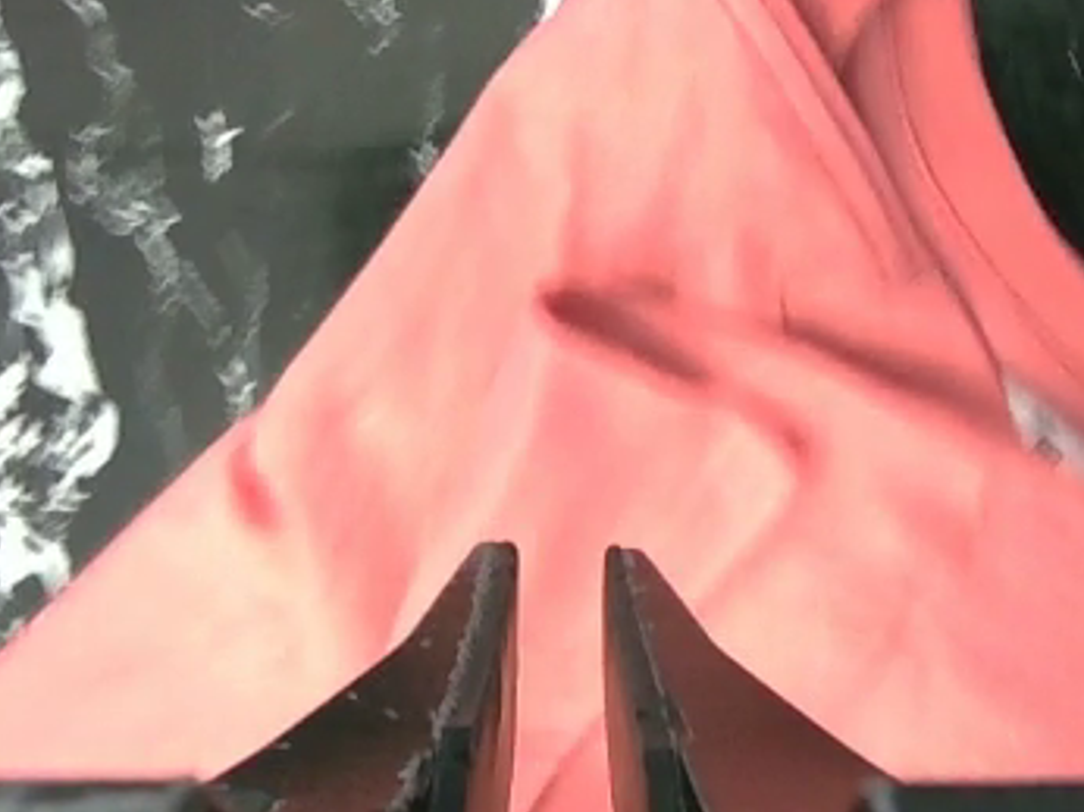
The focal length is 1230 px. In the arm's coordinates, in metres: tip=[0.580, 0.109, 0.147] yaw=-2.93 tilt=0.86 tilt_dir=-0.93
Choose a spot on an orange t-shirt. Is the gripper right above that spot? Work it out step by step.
Orange t-shirt: pixel (728, 302)
Spot straight below the gripper: (814, 446)
Gap right in the image ~ -0.019 m
Gap up in the image ~ 0.030 m
Image right, in the arm's axes = (cos(yaw), sin(yaw)) = (cos(-2.93), sin(-2.93)) = (-0.978, -0.210)
Image up, in the arm's axes = (-sin(yaw), cos(yaw)) = (0.210, -0.978)
Move = gap right * image right + gap up * image up = -0.019 * (-0.978, -0.210) + 0.030 * (0.210, -0.978) = (0.025, -0.025) m
Target = tip + move = (0.580, 0.109) + (0.025, -0.025) = (0.605, 0.084) m
Distance to move = sqrt(0.025**2 + (-0.025)**2) = 0.035 m
Lined up (within 0.02 m)? 0.035 >= 0.02, so no
